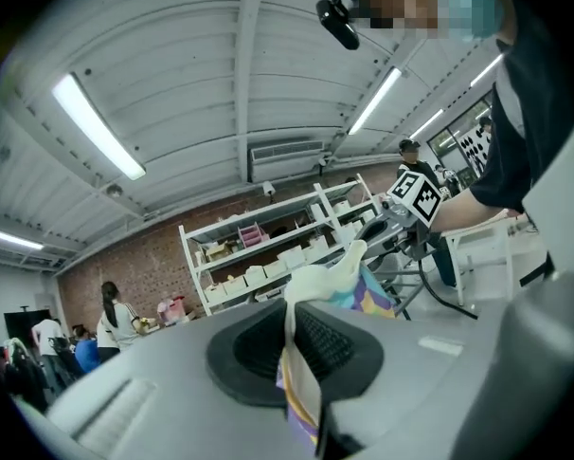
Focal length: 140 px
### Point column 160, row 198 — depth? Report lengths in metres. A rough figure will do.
2.02 m

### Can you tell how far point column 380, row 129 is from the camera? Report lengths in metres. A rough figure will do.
2.62 m

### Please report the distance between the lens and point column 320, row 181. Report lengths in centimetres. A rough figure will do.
294 cm

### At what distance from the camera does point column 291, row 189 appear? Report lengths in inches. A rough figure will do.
107 in

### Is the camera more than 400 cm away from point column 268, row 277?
nope

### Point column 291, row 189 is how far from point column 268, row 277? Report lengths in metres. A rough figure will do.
1.76 m

